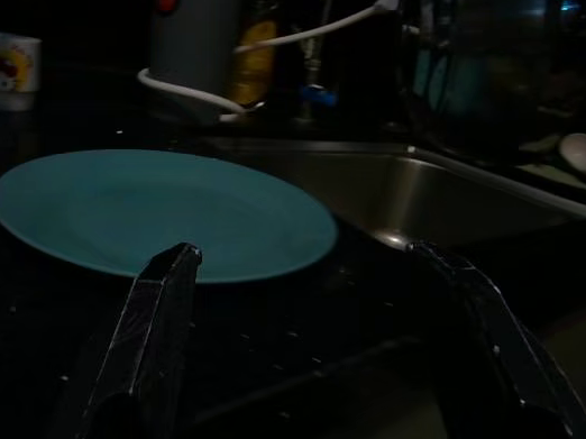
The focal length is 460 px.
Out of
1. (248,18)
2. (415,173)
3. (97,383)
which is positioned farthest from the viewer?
(415,173)

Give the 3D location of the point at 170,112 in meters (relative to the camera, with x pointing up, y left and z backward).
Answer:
(0.144, 0.167, -0.608)

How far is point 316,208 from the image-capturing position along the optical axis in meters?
0.348

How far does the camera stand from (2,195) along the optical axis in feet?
0.839

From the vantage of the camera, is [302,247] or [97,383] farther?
[302,247]

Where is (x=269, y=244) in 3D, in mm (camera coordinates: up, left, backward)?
(-16, 16, -303)

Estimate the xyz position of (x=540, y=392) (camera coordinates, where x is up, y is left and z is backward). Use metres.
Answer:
(-0.024, -0.035, -0.067)

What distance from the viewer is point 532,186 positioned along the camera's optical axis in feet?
2.602

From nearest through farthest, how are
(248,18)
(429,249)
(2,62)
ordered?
(429,249) < (2,62) < (248,18)

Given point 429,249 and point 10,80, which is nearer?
point 429,249

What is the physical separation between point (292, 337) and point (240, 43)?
0.587 metres

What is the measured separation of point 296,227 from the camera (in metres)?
0.326

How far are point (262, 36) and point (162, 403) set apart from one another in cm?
71.2

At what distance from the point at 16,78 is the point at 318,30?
0.407 metres

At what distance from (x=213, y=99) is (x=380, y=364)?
1.471 ft

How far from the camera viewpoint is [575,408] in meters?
0.065

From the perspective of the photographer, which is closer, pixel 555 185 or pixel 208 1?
pixel 208 1

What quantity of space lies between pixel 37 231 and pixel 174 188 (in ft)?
0.454

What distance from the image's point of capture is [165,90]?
0.576 metres

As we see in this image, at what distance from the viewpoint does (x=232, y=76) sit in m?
0.709

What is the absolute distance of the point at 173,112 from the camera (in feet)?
1.989

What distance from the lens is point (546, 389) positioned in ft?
0.220

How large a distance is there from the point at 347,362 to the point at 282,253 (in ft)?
0.305
